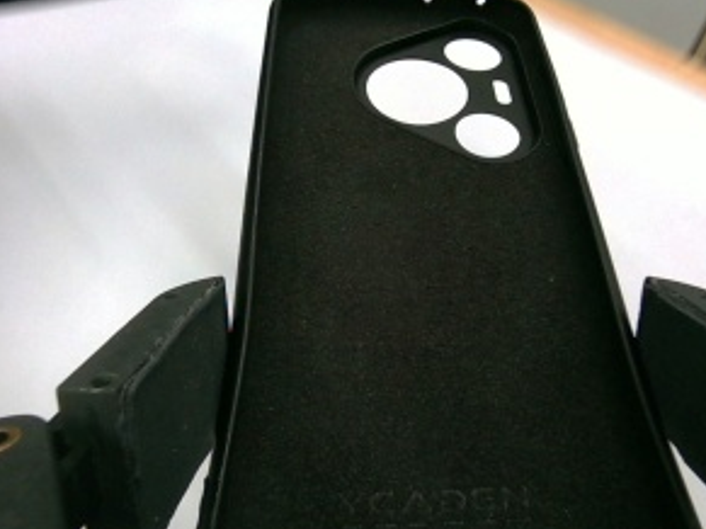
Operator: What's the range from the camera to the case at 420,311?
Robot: around 0.108 meters
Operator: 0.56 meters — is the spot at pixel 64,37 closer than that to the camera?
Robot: yes
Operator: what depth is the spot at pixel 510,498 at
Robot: around 0.086 meters
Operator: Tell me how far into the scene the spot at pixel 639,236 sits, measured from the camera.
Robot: around 0.267 meters
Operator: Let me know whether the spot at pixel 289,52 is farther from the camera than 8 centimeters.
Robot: yes
